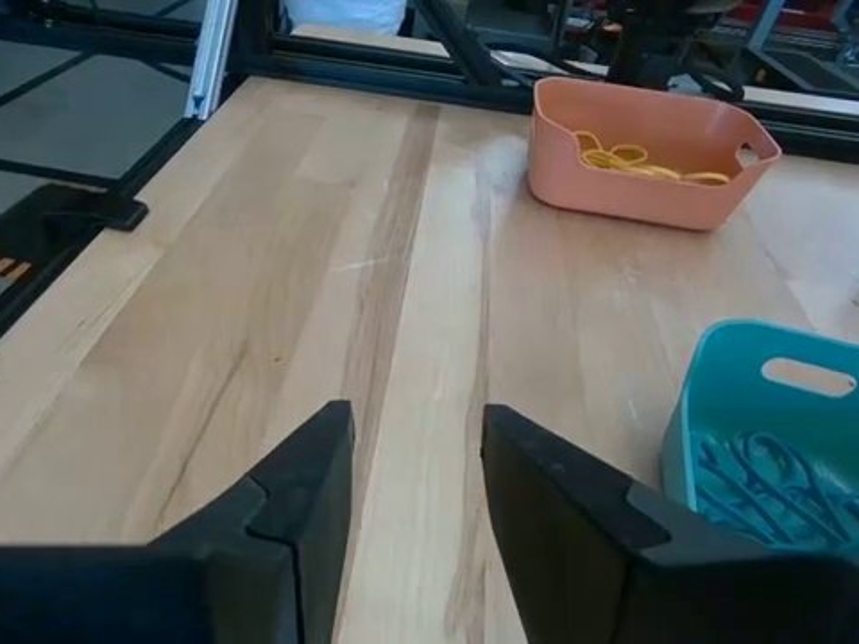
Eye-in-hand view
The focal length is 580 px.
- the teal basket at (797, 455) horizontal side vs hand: Right
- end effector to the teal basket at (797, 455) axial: 11 cm
